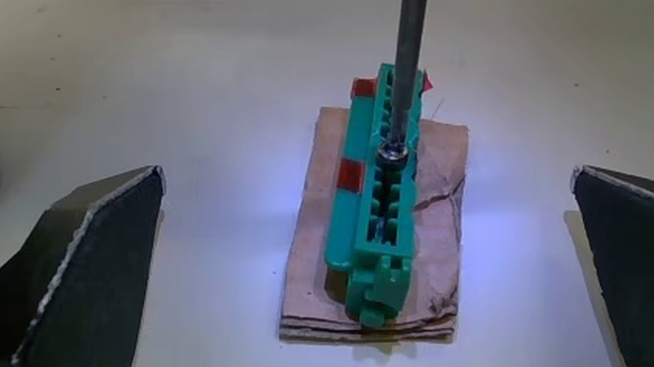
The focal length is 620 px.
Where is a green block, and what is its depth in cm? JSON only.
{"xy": [369, 243], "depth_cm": 8.8}
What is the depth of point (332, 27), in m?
0.153
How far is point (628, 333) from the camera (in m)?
0.087
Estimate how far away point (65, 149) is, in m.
0.122
